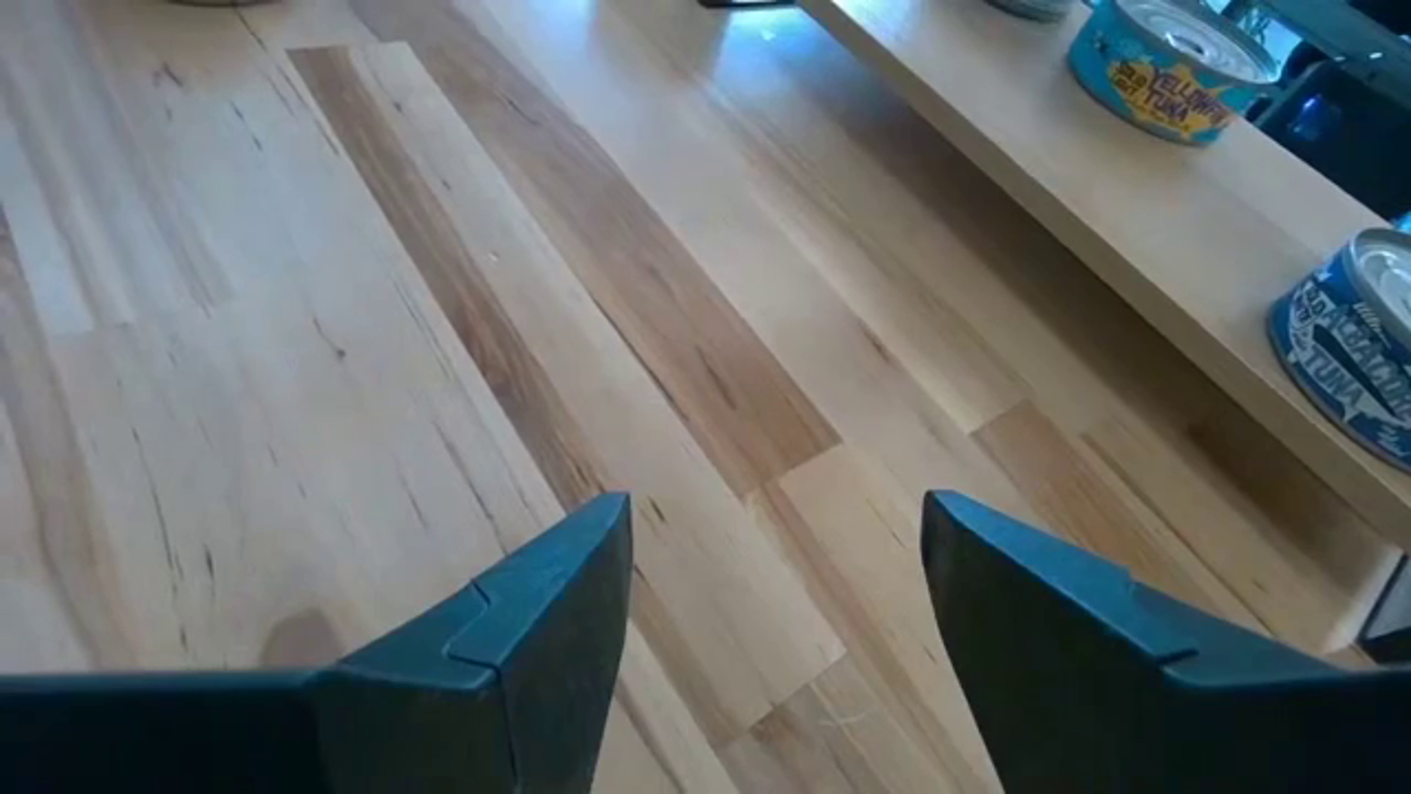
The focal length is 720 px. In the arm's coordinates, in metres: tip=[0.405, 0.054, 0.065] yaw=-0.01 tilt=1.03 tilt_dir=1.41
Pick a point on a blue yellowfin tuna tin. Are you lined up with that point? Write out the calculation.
Blue yellowfin tuna tin: at (1169, 65)
Spot straight below the gripper: (685, 668)
Gap right in the image ≈ 0.189 m
Gap up in the image ≈ 0.244 m
Image right, in the arm's axes = (cos(yaw), sin(yaw)) = (cos(-0.01), sin(-0.01)) = (1.000, -0.010)
Image up, in the arm's axes = (-sin(yaw), cos(yaw)) = (0.010, 1.000)
Move = gap right · image right + gap up · image up = 0.189 · (1.000, -0.010) + 0.244 · (0.010, 1.000) = (0.191, 0.242) m
Target = tip + move = (0.405, 0.054) + (0.191, 0.242) = (0.596, 0.296) m
Distance to move = √(0.191² + 0.242²) = 0.308 m
Lined up (within 0.02 m)? 0.308 ≥ 0.02, so no
